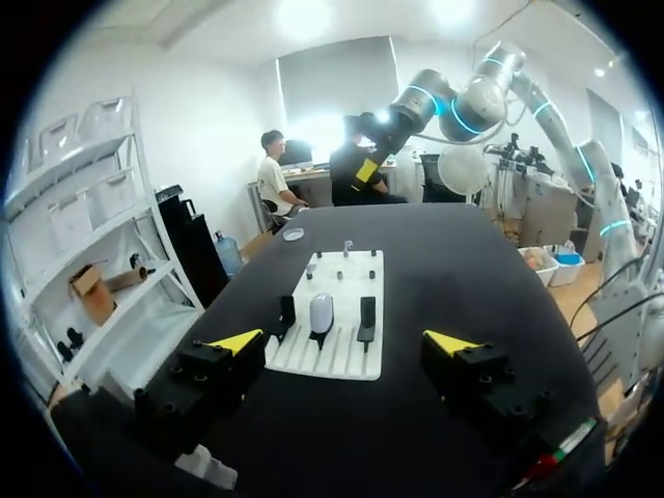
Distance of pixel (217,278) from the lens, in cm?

Around 158 cm.

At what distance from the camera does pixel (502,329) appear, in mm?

That's 237 mm.

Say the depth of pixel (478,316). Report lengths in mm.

It's roughly 271 mm from the lens.

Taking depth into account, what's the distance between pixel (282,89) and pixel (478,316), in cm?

Best guess: 332 cm.

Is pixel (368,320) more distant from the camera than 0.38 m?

No.

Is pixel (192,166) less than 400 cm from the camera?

Yes.

